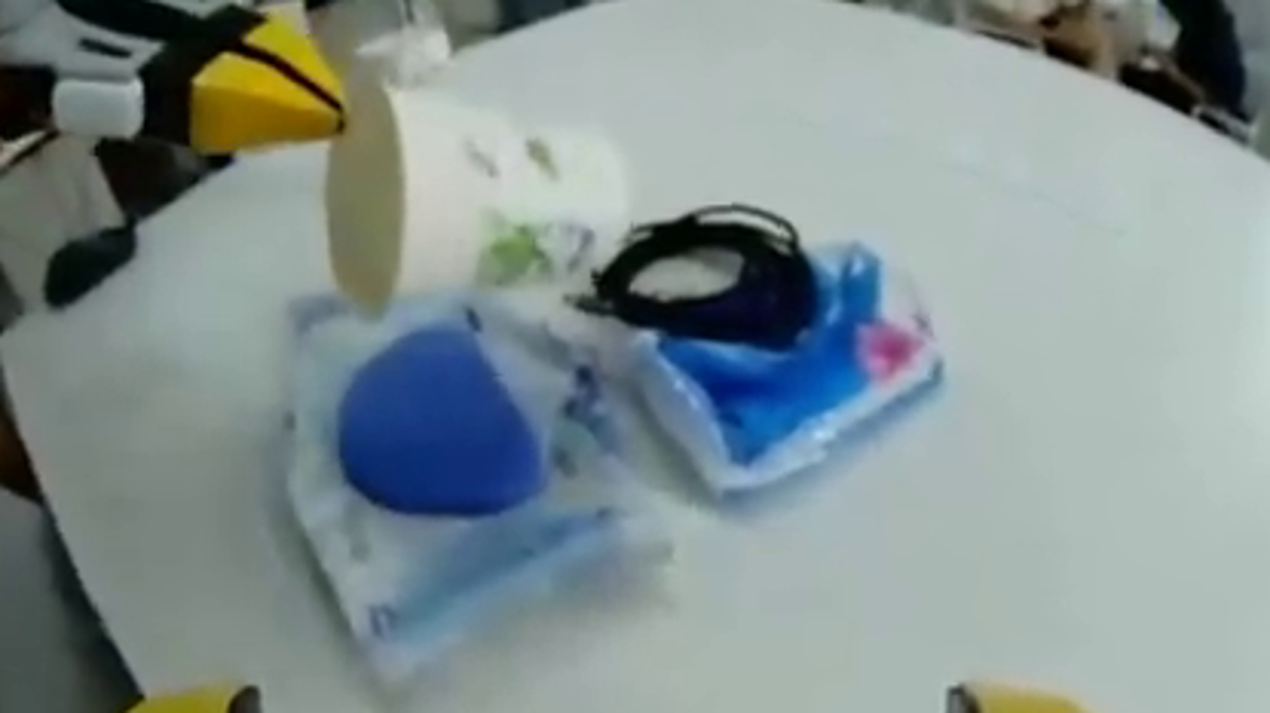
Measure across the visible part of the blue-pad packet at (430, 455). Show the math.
Physical size ≈ 13.4 cm
Edges: (298, 517), (601, 377)
Size in pixels = √((601 - 298)² + (517 - 377)²) = 334 px
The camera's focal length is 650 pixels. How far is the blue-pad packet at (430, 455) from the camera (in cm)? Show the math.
Depth = focal length · physical size / size in pixels = 650 · 13.4 / 334 = 26.1 cm
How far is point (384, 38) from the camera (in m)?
0.338
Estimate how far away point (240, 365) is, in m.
0.312
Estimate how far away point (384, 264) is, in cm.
16.0
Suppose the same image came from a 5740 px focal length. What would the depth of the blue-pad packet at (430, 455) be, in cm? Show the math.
Depth = focal length · physical size / size in pixels = 5740 · 13.4 / 334 = 230.3 cm
